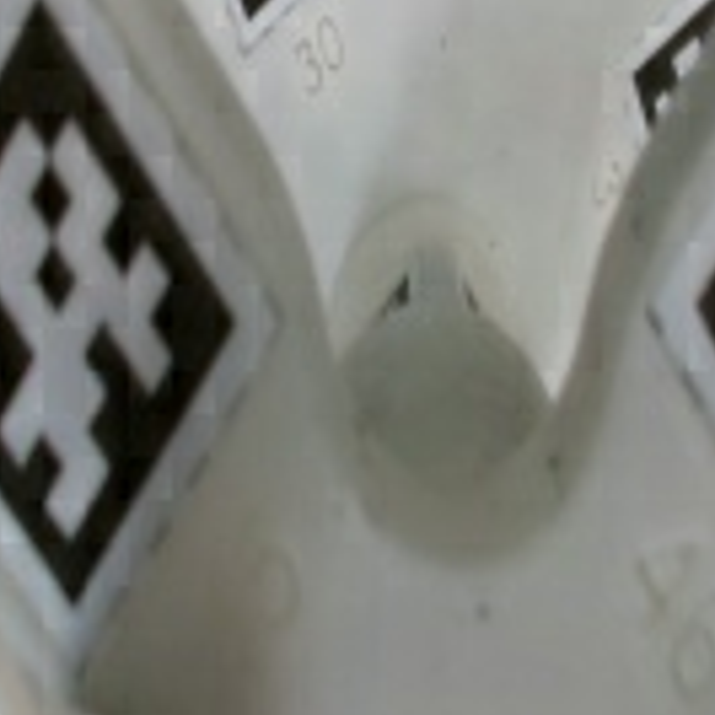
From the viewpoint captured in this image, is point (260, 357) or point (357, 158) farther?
point (357, 158)

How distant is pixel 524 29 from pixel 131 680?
10.0 cm

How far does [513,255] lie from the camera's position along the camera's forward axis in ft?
0.472

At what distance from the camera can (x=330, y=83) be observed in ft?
0.465

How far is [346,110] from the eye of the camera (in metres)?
0.142

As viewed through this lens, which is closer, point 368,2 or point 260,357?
point 260,357

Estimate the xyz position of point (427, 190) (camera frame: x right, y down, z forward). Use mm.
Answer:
(12, -16, 143)

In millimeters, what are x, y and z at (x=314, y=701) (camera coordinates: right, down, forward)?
(-3, 14, 60)

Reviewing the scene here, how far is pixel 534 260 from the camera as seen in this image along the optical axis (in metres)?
0.144

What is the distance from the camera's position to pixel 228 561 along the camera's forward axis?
2.28 inches

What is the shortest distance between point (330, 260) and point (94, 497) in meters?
0.091

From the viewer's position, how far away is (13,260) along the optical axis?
0.054m

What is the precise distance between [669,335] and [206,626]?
0.107 ft

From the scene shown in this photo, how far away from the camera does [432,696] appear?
2.34 inches

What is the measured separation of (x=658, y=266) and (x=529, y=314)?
0.093m

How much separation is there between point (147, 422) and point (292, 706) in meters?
0.015

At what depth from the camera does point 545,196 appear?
5.60 inches

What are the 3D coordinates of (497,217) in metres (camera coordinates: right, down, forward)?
(0.024, -0.013, 0.143)

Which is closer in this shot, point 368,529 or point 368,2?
point 368,529

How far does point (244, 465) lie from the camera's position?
0.185ft

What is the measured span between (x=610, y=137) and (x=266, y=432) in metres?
0.100
